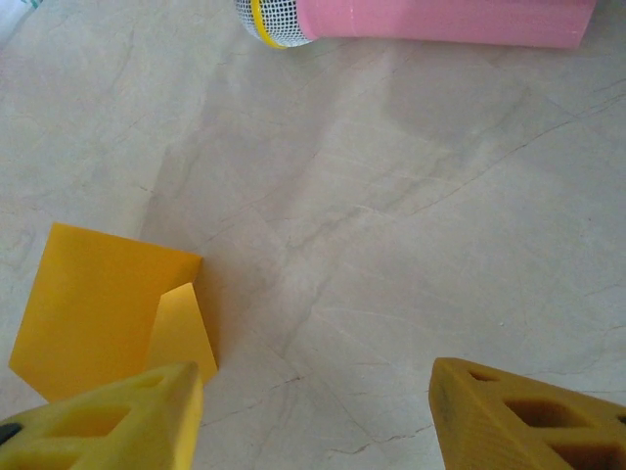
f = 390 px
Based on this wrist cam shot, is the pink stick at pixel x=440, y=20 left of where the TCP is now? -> No
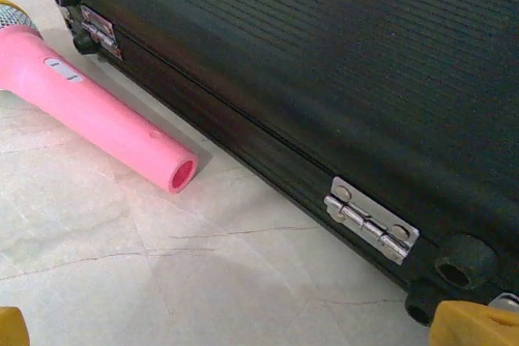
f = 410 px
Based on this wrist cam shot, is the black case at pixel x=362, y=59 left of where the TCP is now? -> No
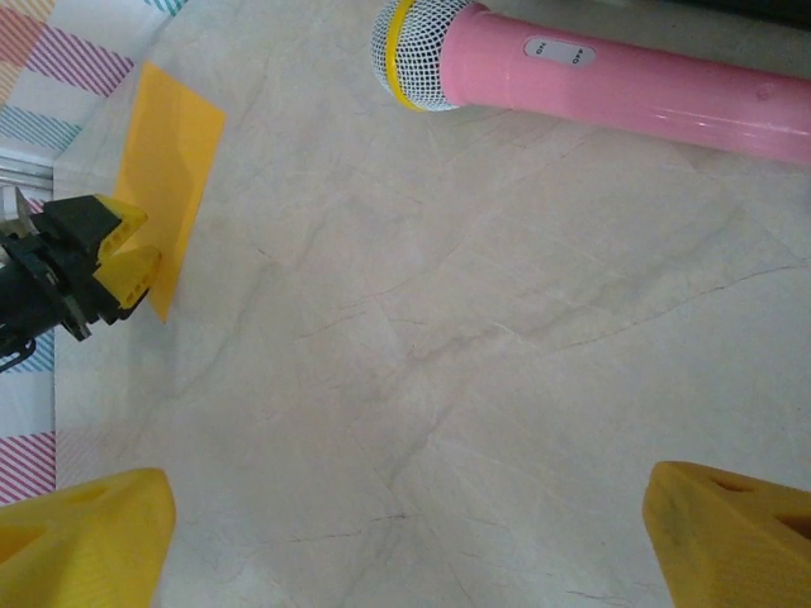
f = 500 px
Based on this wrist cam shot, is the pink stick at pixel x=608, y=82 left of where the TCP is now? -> No
